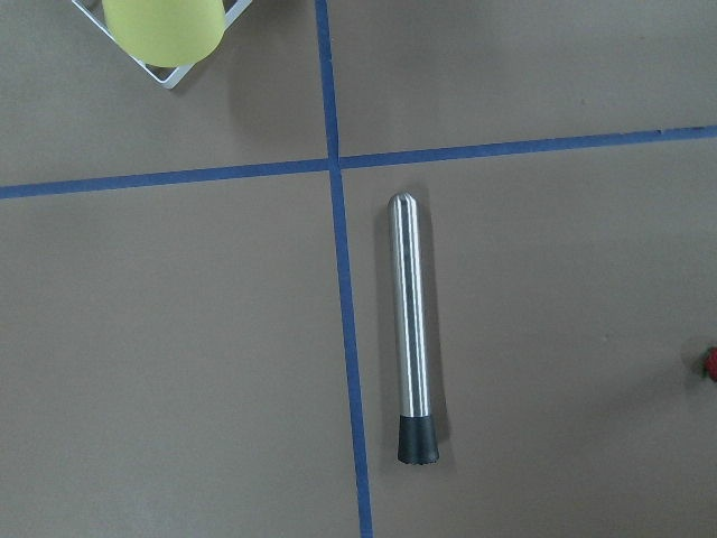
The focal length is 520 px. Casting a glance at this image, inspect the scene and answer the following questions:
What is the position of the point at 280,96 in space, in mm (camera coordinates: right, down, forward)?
(-63, -142, 421)

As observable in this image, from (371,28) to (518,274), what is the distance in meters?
0.231

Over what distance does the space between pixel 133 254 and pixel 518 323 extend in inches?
12.36

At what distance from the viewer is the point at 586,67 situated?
42.2cm

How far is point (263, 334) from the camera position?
1.374ft

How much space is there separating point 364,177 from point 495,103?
0.400 feet

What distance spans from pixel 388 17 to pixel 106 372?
0.366 meters

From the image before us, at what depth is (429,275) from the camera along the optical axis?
1.377 ft

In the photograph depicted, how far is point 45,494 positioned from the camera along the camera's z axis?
41.7 centimetres

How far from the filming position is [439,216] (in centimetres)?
42.1

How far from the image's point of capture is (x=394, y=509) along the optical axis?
16.42 inches

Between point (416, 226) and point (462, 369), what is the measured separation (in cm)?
12.0

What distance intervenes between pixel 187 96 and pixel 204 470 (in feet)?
0.987

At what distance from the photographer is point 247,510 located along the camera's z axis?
417 millimetres

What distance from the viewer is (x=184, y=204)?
16.54 inches

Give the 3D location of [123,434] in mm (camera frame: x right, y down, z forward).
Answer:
(-189, 130, 418)

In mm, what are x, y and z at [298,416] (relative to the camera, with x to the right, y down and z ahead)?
(-48, 116, 418)

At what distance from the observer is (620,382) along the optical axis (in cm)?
41.9
